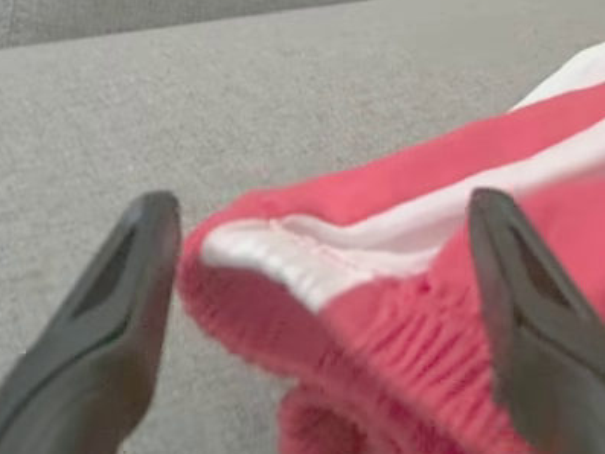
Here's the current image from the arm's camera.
Input: Find the distance between the spot at pixel x=23, y=264 and the spot at pixel x=9, y=2. In centimetres, please. Roughly is fine. Return JSON.
Output: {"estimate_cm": 27}
Input: how far apart the spot at pixel x=230, y=439 and the spot at pixel x=526, y=58
In centimetres, please. Roughly is fine. Return JSON.
Output: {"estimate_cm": 20}
Input: Distance of the spot at pixel x=354, y=73 from the lens? In centimetres, please. Roughly is fine. Return JSON.
Output: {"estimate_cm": 26}
Input: What's the range from the camera to the spot at pixel x=23, y=264? In centimetres, please. Roughly is fine. Return JSON.
Output: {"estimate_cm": 18}
Input: Which of the spot at pixel x=526, y=58 and the spot at pixel x=40, y=86 is at the greater distance from the camera? Return JSON.
Output: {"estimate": "spot at pixel x=526, y=58"}
Input: How far is the spot at pixel x=230, y=439 from where the picture was taken? In centimetres, please. Roughly is fine. Return JSON.
Output: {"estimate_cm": 15}
Input: i need the depth for the spot at pixel x=302, y=160
In centimetres, please. Roughly is fine. Return JSON.
Output: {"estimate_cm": 22}
